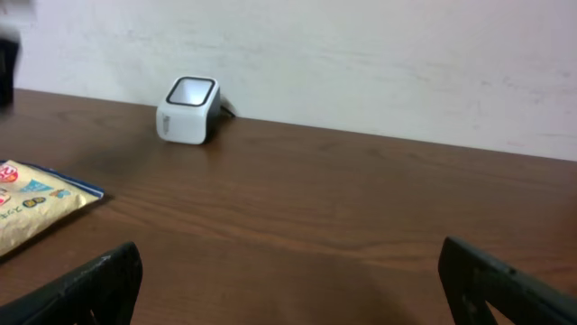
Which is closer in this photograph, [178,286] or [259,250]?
[178,286]

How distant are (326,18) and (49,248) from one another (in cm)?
49.1

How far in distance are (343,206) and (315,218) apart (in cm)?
4.7

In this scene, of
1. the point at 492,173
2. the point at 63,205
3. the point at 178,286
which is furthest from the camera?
the point at 492,173

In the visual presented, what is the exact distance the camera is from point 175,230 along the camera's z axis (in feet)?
1.073

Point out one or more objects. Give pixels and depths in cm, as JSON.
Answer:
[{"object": "scanner", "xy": [188, 110], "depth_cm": 46.2}, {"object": "pale wall", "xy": [361, 54], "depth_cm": 50.9}]

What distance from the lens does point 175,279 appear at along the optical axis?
274mm

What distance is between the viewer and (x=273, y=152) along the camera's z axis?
493 mm

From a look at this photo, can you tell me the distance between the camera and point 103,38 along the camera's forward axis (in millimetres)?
568

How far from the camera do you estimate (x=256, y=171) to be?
441mm

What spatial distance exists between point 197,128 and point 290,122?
0.644ft

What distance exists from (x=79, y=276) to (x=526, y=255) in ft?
1.395

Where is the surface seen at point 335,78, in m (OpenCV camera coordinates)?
(0.091, -0.151, 0.536)

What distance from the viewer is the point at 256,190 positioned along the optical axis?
0.402m

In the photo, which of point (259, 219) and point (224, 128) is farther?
point (224, 128)

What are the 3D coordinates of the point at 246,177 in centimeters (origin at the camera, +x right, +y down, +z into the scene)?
(-5.7, 2.3, 42.6)

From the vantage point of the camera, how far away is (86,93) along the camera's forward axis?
24.89 inches

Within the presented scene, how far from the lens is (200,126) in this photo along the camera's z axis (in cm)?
46.6
